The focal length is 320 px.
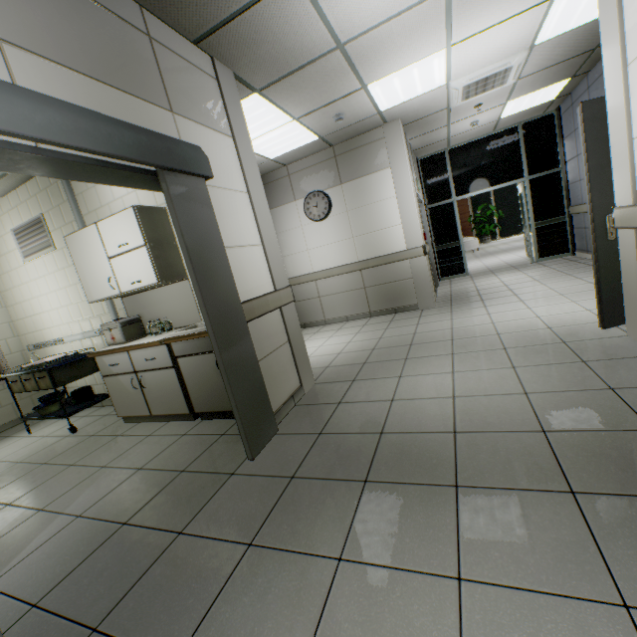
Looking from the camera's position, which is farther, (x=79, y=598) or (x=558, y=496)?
(x=79, y=598)

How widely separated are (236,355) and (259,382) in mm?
346

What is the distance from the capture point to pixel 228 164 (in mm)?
2842

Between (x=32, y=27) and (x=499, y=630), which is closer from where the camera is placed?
(x=499, y=630)

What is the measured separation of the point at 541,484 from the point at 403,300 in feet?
15.5

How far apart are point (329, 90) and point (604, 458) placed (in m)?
4.38

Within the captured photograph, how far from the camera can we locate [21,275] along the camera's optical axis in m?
4.85

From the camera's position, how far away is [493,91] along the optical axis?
5.05m

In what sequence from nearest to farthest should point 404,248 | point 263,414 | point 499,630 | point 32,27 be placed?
point 499,630, point 32,27, point 263,414, point 404,248

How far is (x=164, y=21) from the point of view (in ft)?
7.73

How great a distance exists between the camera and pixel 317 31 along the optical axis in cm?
285

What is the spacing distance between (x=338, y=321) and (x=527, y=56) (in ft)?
16.1

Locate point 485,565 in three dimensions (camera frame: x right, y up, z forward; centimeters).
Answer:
(66, -98, 126)

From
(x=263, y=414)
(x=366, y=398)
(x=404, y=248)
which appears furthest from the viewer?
(x=404, y=248)

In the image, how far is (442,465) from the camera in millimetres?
1860

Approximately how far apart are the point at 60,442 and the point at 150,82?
4020mm

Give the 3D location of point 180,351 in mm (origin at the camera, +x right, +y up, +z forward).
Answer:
(-1386, -335, 3201)

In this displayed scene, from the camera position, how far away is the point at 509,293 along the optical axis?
5.53 m

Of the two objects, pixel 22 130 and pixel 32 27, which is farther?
pixel 32 27

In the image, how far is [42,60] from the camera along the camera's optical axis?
5.17ft

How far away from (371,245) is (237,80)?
3.51m

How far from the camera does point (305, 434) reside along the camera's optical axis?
259cm

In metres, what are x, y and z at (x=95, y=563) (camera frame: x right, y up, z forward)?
(-1.25, -1.37, 1.78)
